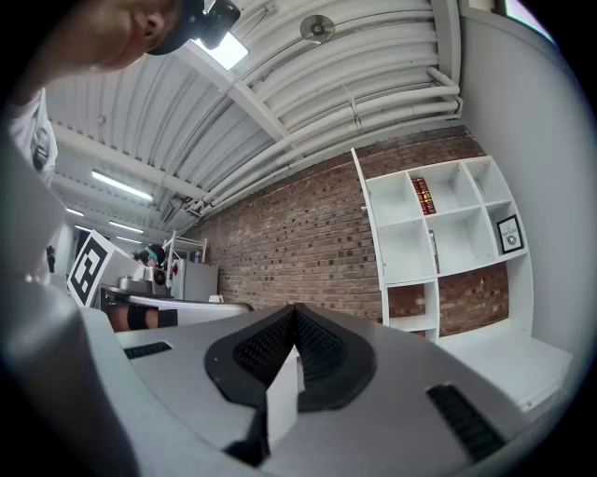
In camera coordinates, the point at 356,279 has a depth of 1.01 m.
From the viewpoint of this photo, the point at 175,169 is 1.71 m away.
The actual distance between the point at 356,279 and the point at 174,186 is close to 2.96 m.
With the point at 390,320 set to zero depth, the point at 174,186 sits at 1.13 m.
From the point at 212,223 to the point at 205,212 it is 0.25 m.
